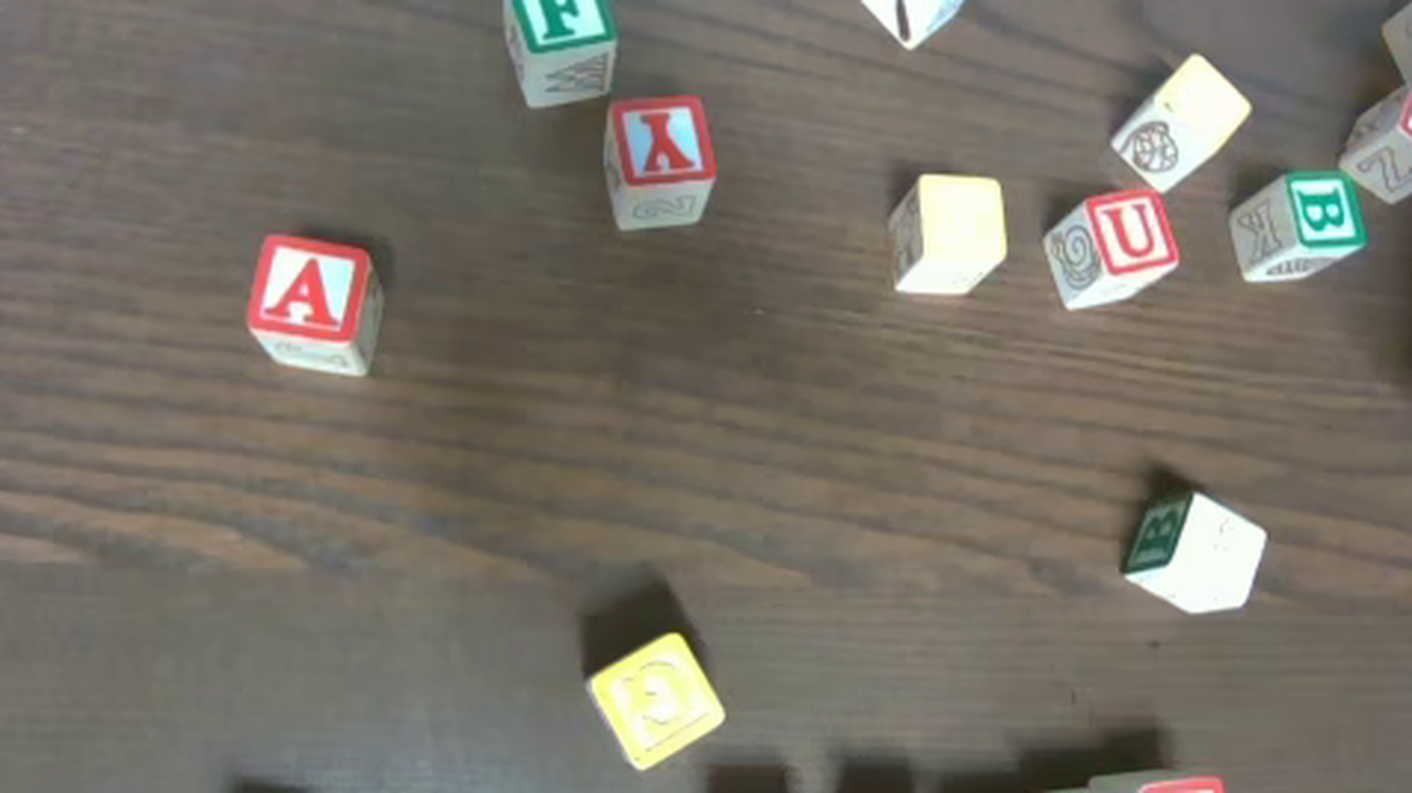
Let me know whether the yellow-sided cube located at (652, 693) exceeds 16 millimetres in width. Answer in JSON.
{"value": true}
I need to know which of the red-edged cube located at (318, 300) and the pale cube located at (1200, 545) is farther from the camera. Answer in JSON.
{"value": "pale cube"}
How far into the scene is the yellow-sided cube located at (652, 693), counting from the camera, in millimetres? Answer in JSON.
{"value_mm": 279}
